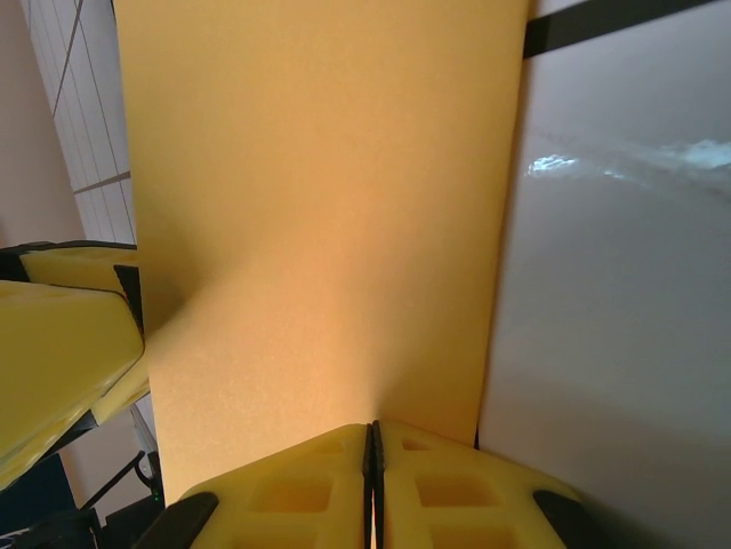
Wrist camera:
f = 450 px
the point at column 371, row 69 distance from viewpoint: 69 mm
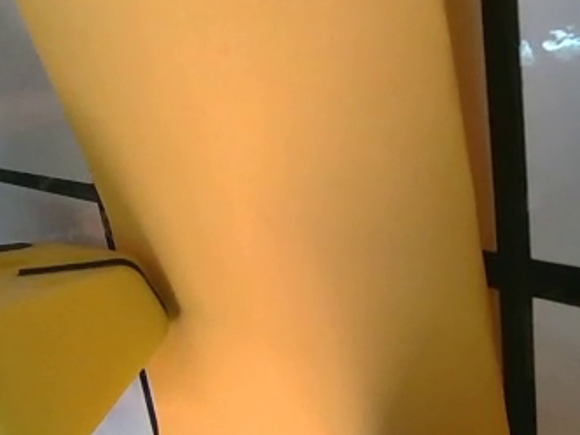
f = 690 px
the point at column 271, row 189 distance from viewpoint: 93 mm
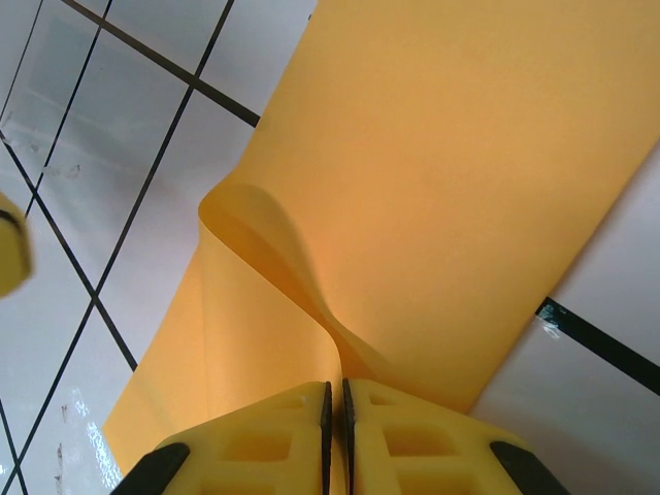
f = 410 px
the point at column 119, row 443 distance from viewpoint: 150 mm
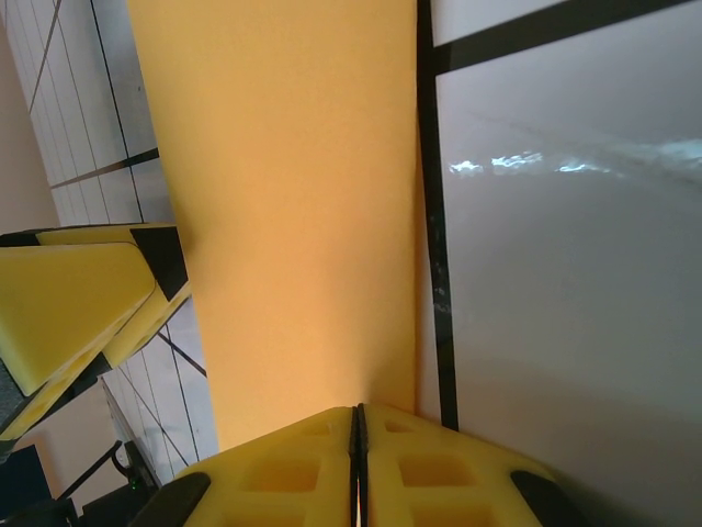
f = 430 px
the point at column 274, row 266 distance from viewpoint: 107 mm
